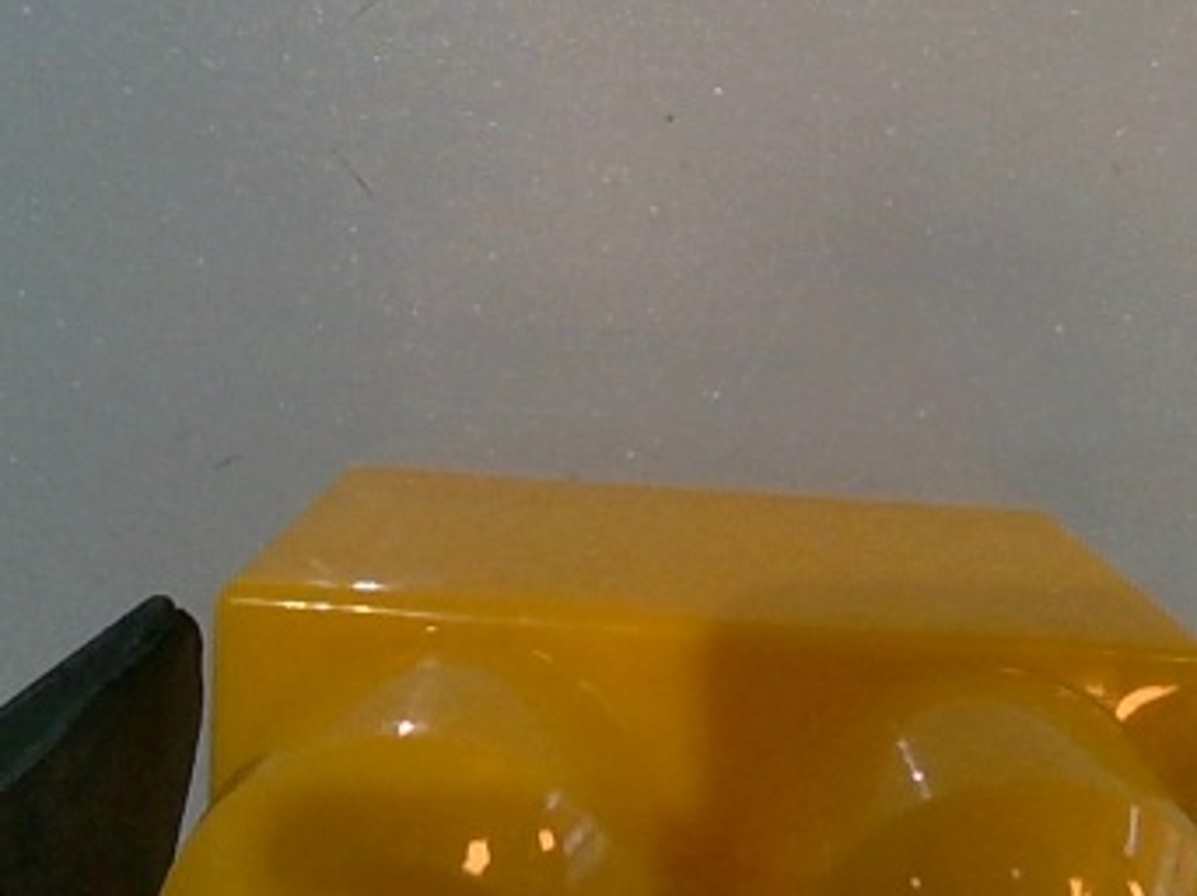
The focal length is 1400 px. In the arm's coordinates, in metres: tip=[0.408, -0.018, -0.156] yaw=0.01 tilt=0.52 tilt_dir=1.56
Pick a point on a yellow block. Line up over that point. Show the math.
Yellow block: at (715, 680)
Where the gripper would land: (759, 660)
Offset right in the picture ≈ -0.005 m
Offset up in the picture ≈ 0.003 m
Picture right, in the arm's axes = (cos(yaw), sin(yaw)) = (cos(0.01), sin(0.01)) = (1.000, 0.010)
Picture up, in the arm's axes = (-sin(yaw), cos(yaw)) = (-0.010, 1.000)
Move = offset right × picture right + offset up × picture up = -0.005 × (1.000, 0.010) + 0.003 × (-0.010, 1.000) = (-0.005, 0.003) m
New position = tip + move = (0.408, -0.018) + (-0.005, 0.003) = (0.403, -0.015) m
Distance to move = √((-0.005)² + 0.003²) = 0.006 m
Lined up already (within 0.02 m)? 0.006 < 0.02, so yes
